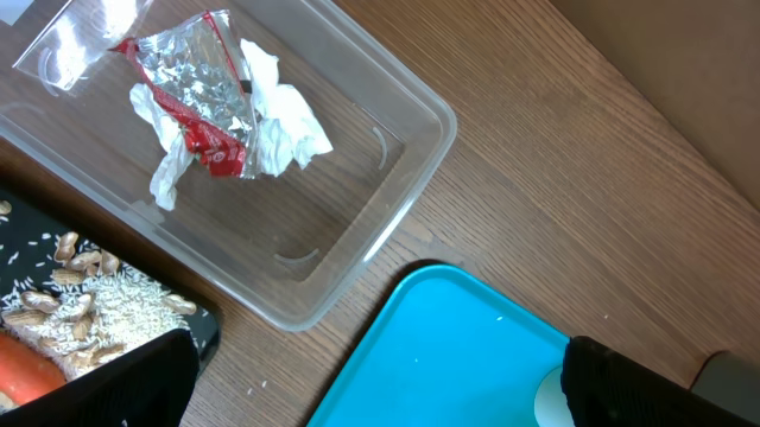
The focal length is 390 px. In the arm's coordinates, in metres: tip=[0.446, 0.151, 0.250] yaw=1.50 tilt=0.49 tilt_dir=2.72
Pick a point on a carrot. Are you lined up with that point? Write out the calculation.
Carrot: at (30, 374)
Going straight down, the gripper lands at: (328, 252)
Gap right in the picture ≈ -0.221 m
Gap up in the picture ≈ -0.087 m
Picture right, in the arm's axes = (cos(yaw), sin(yaw)) = (cos(1.50), sin(1.50)) = (0.071, 0.997)
Picture up, in the arm's axes = (-sin(yaw), cos(yaw)) = (-0.997, 0.071)
Move = gap right · picture right + gap up · picture up = -0.221 · (0.071, 0.997) + (-0.087) · (-0.997, 0.071) = (0.071, -0.227) m
Target = tip + move = (0.446, 0.151) + (0.071, -0.227) = (0.517, -0.076) m
Length of the move = √(0.071² + (-0.227)²) = 0.238 m
Lined up (within 0.02 m)? 0.238 ≥ 0.02, so no
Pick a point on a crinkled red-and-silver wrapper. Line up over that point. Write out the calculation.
Crinkled red-and-silver wrapper: at (188, 61)
Going straight down, the gripper lands at: (328, 252)
Gap right in the picture ≈ -0.103 m
Gap up in the picture ≈ 0.142 m
Picture right, in the arm's axes = (cos(yaw), sin(yaw)) = (cos(1.50), sin(1.50)) = (0.071, 0.997)
Picture up, in the arm's axes = (-sin(yaw), cos(yaw)) = (-0.997, 0.071)
Move = gap right · picture right + gap up · picture up = -0.103 · (0.071, 0.997) + 0.142 · (-0.997, 0.071) = (-0.149, -0.093) m
Target = tip + move = (0.446, 0.151) + (-0.149, -0.093) = (0.297, 0.058) m
Length of the move = √((-0.149)² + (-0.093)²) = 0.176 m
Lined up before moving (within 0.02 m)? 0.176 ≥ 0.02, so no
